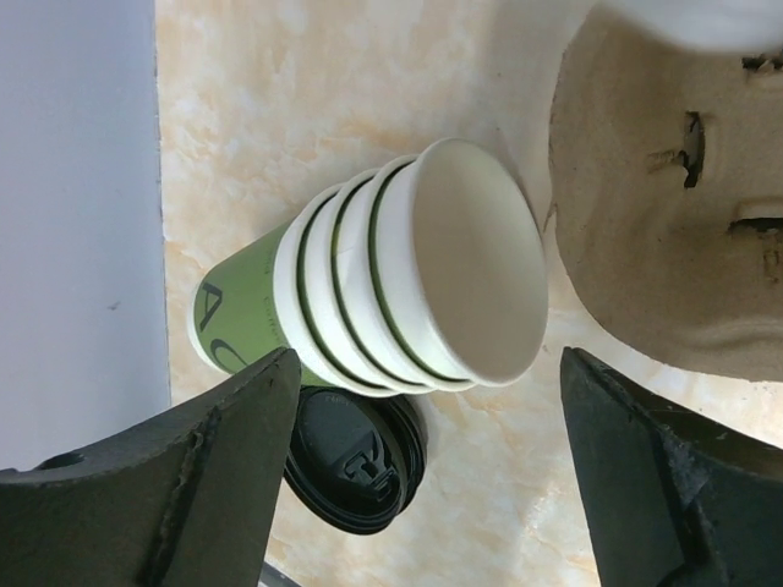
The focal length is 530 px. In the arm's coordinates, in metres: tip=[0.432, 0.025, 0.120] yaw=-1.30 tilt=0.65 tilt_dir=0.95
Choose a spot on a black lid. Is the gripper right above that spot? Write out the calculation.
Black lid: pixel (356, 461)
Going straight down, the gripper lands at: (461, 329)
Error right in the picture ≈ -0.082 m
Error up in the picture ≈ -0.122 m
Picture right, in the arm's axes = (cos(yaw), sin(yaw)) = (cos(-1.30), sin(-1.30)) = (0.267, -0.964)
Picture up, in the arm's axes = (-sin(yaw), cos(yaw)) = (0.964, 0.267)
Move = error right · picture right + error up · picture up = -0.082 · (0.267, -0.964) + (-0.122) · (0.964, 0.267) = (-0.140, 0.046) m
Target = tip + move = (0.432, 0.025) + (-0.140, 0.046) = (0.292, 0.071) m
Length of the move = √((-0.140)² + 0.046²) = 0.147 m
Lined up (within 0.02 m)? 0.147 ≥ 0.02, so no
